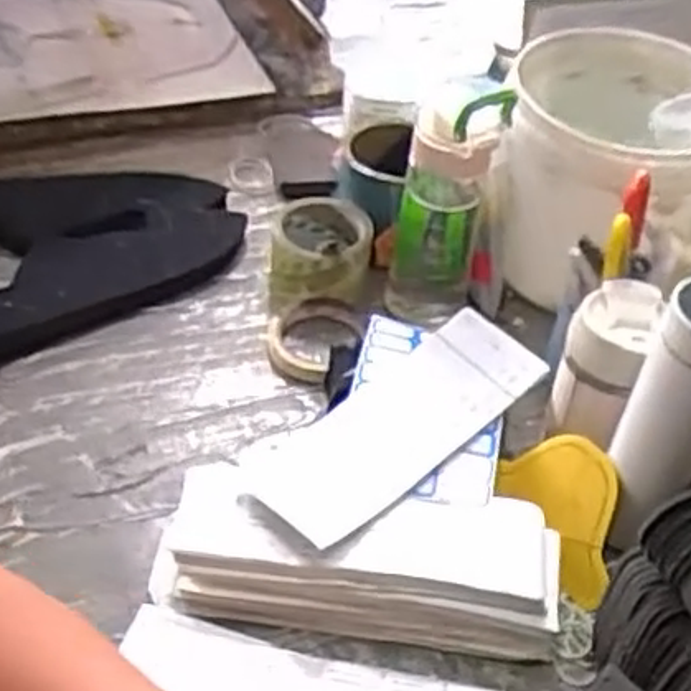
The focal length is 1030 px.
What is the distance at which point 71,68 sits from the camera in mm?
1147

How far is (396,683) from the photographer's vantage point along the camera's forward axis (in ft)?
2.25

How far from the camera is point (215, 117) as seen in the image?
3.757 ft

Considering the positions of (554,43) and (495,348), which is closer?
(495,348)

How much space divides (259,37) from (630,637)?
0.87 metres

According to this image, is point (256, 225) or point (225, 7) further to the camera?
point (225, 7)

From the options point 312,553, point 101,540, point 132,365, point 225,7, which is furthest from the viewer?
point 225,7

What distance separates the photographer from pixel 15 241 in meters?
0.96

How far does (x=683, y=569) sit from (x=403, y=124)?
1.819 feet

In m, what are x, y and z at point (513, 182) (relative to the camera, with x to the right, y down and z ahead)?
(0.148, -0.143, 0.910)

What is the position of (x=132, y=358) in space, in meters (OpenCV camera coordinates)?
(-0.182, 0.012, 0.888)

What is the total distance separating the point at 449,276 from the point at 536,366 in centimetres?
17.6

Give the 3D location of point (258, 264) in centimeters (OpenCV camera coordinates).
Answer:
(-8.4, -7.7, 100.0)

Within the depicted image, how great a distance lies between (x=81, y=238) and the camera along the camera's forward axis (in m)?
0.96

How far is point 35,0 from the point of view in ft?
4.06

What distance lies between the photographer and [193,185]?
1.03 m

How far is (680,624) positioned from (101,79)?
81.8 cm

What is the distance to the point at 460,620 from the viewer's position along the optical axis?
70.1cm

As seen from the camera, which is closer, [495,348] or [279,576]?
[279,576]

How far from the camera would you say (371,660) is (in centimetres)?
70.2

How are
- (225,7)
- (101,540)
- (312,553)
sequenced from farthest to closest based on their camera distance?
(225,7) → (101,540) → (312,553)

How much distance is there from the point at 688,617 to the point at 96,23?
36.57 inches

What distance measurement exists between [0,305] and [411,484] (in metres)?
0.39
